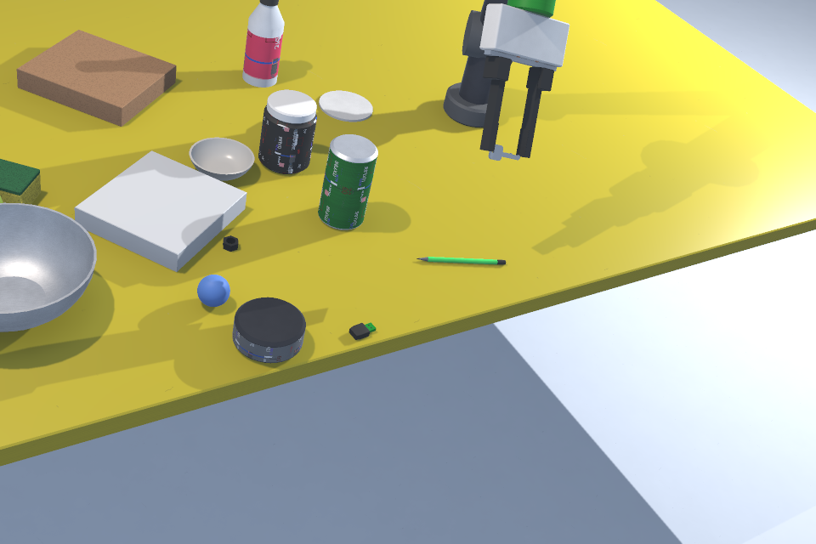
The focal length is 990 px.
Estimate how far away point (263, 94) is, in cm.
162.4
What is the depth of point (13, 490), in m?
1.71
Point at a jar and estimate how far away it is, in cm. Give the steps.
Location: (287, 132)
Endpoints: (282, 173), (293, 90)
Apparent span = √((293 - 282)² + (173 - 90)²) = 84 px
Physical span ≈ 12.2 cm
Distance = focal length · physical span / apparent span = 990 · 12.2 / 84 = 143.8 cm
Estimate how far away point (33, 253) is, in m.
1.20
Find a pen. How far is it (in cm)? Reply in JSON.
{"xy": [463, 260], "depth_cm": 138.4}
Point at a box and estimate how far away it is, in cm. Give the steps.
Location: (97, 77)
Endpoints: (37, 55), (156, 98)
Apparent span = √((156 - 37)² + (98 - 55)²) = 127 px
Physical span ≈ 18.8 cm
Distance = focal length · physical span / apparent span = 990 · 18.8 / 127 = 146.6 cm
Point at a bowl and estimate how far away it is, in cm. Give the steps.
Location: (221, 158)
Endpoints: (190, 159), (254, 159)
Apparent span = 254 - 190 = 64 px
Physical span ≈ 9.1 cm
Distance = focal length · physical span / apparent span = 990 · 9.1 / 64 = 140.8 cm
